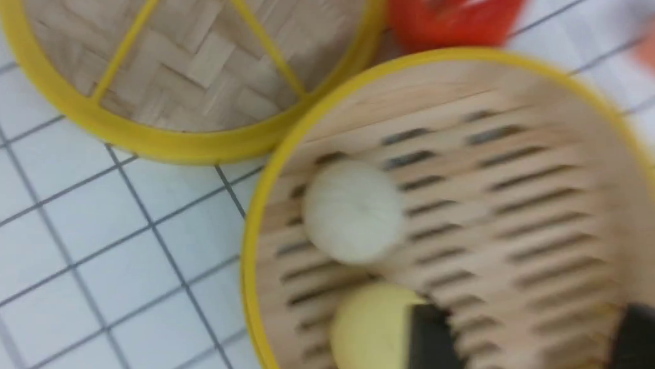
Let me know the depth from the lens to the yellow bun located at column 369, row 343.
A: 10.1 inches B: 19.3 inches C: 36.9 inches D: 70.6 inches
A
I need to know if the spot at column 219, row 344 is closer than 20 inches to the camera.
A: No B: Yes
B
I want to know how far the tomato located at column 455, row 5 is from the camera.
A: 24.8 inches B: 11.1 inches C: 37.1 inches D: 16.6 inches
B
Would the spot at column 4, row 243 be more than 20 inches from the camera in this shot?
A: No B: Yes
A
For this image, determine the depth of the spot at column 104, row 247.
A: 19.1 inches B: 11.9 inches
B
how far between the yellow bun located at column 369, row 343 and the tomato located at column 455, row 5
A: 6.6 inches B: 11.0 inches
A
